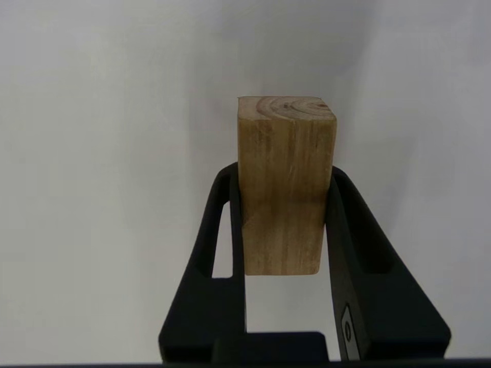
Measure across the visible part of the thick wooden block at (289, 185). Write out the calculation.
Actual span ≈ 2.8 cm
Endpoints: (239, 185), (328, 185)
Span in the image = 328 − 239 = 89 px
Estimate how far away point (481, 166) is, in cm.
16.6
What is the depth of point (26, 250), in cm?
17.3
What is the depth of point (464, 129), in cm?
15.7
